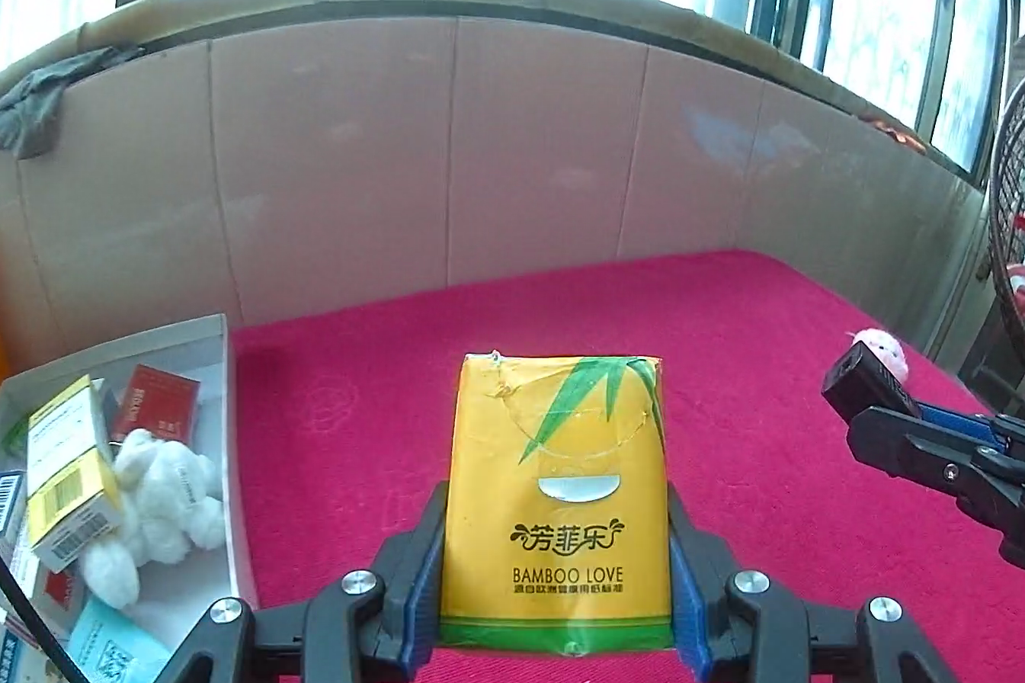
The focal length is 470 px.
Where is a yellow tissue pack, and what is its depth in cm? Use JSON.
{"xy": [554, 543], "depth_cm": 9.2}
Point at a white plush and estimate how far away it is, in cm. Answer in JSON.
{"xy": [169, 485], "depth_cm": 16.1}
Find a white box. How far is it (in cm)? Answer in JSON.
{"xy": [199, 591], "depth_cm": 16.6}
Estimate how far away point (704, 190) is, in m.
0.52
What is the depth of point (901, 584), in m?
0.21
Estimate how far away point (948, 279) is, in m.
1.34
